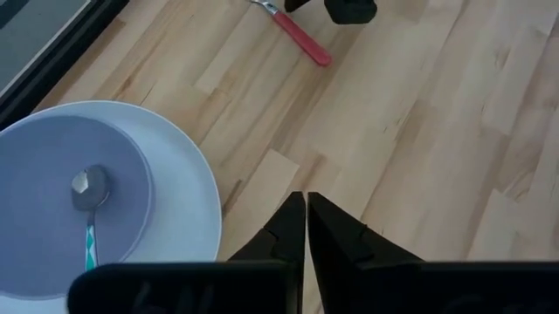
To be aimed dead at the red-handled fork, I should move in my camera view up.
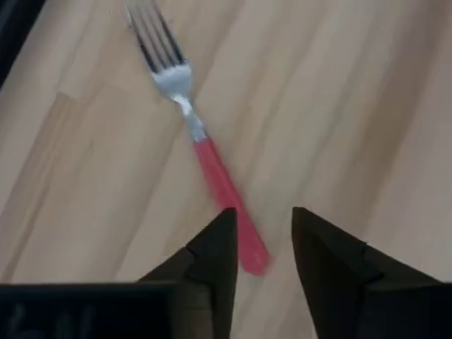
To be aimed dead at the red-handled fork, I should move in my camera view up.
